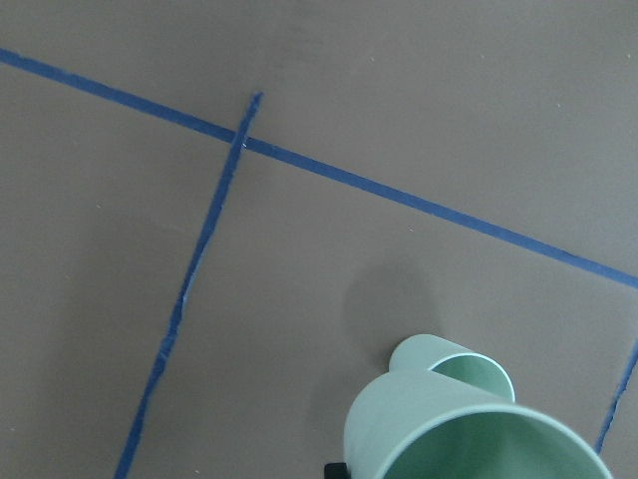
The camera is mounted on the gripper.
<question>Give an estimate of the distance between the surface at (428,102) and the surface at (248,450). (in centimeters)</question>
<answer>31.8</answer>
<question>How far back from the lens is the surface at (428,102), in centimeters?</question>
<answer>37.5</answer>
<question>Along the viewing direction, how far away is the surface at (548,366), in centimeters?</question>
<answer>40.9</answer>
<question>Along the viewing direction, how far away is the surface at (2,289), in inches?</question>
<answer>13.5</answer>
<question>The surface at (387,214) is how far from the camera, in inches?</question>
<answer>14.9</answer>
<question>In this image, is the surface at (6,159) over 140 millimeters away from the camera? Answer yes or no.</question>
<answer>yes</answer>
